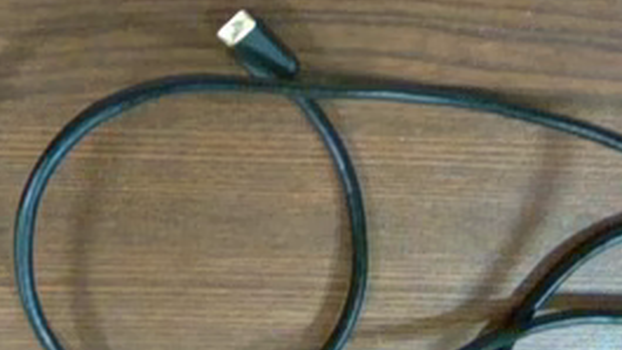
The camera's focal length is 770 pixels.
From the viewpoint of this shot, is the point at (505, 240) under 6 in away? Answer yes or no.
no
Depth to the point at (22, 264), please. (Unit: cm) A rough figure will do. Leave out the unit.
24
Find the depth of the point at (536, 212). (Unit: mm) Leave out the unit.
288
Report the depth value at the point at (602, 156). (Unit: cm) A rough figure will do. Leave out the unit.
29
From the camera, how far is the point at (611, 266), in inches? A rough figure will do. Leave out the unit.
12
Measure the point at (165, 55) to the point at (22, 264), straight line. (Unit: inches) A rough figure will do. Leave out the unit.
3
